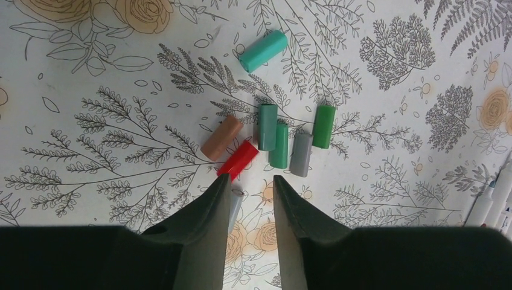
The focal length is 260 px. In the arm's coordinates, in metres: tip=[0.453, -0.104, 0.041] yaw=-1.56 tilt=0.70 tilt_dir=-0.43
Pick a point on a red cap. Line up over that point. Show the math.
Red cap: at (246, 152)
Spot straight below the gripper: (241, 168)
Error right in the image ≈ 0.003 m
Error up in the image ≈ 0.010 m
Image right, in the arm's axes = (cos(yaw), sin(yaw)) = (cos(-1.56), sin(-1.56)) = (0.011, -1.000)
Image up, in the arm's axes = (-sin(yaw), cos(yaw)) = (1.000, 0.011)
Move = error right * image right + error up * image up = 0.003 * (0.011, -1.000) + 0.010 * (1.000, 0.011) = (0.010, -0.003) m
Goal = tip + move = (0.453, -0.104) + (0.010, -0.003) = (0.463, -0.107) m
Distance to move = sqrt(0.010^2 + (-0.003)^2) = 0.010 m
Lined up before moving (within 0.02 m)? 0.010 < 0.02, so yes
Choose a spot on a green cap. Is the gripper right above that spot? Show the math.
Green cap: at (278, 155)
Spot straight below the gripper: (241, 168)
Error right in the image ≈ 0.027 m
Error up in the image ≈ 0.006 m
Image right, in the arm's axes = (cos(yaw), sin(yaw)) = (cos(-1.56), sin(-1.56)) = (0.011, -1.000)
Image up, in the arm's axes = (-sin(yaw), cos(yaw)) = (1.000, 0.011)
Move = error right * image right + error up * image up = 0.027 * (0.011, -1.000) + 0.006 * (1.000, 0.011) = (0.006, -0.027) m
Goal = tip + move = (0.453, -0.104) + (0.006, -0.027) = (0.459, -0.131) m
Distance to move = sqrt(0.006^2 + (-0.027)^2) = 0.028 m
Lined up (within 0.02 m)? 0.028 >= 0.02, so no
